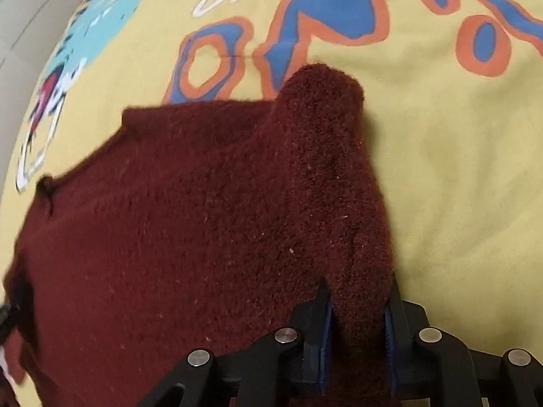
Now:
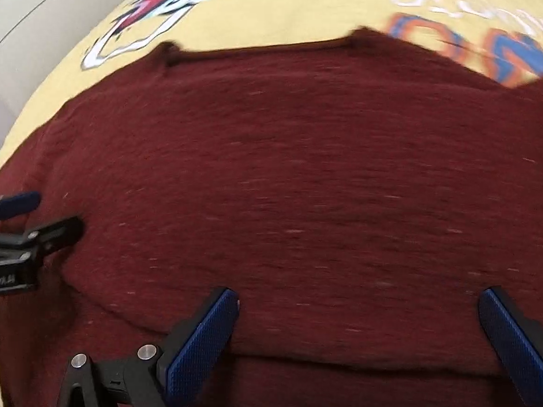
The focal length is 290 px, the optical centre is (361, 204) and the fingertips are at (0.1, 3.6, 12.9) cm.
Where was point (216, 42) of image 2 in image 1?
[74, 150]
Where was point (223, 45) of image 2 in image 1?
[76, 153]
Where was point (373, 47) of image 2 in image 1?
[138, 128]
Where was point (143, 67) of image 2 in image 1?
[38, 204]
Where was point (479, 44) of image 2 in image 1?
[265, 32]
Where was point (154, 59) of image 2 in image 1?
[41, 196]
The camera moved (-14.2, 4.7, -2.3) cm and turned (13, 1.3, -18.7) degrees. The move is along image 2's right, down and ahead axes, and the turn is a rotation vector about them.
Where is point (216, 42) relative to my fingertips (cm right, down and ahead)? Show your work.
Same point in image 1: (74, 150)
Lens distortion: too large to triangulate
Depth by eye ≈ 22.4 cm
Right of the camera ≈ -14.0 cm
Down from the camera ≈ -15.7 cm
From the fingertips = (right, down, depth) - fingertips = (-14.0, -15.7, 22.4) - (0.1, 3.6, 12.9) = (-14.1, -19.3, 9.5) cm
Between the fingers? no
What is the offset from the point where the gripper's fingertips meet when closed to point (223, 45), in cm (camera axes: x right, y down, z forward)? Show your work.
Same point in image 1: (76, 153)
Lens distortion: too large to triangulate
Depth by eye ≈ 21.9 cm
Right of the camera ≈ -12.9 cm
Down from the camera ≈ -14.8 cm
From the fingertips = (right, down, depth) - fingertips = (-12.9, -14.8, 21.9) - (0.1, 3.6, 12.9) = (-13.0, -18.4, 9.0) cm
Between the fingers? no
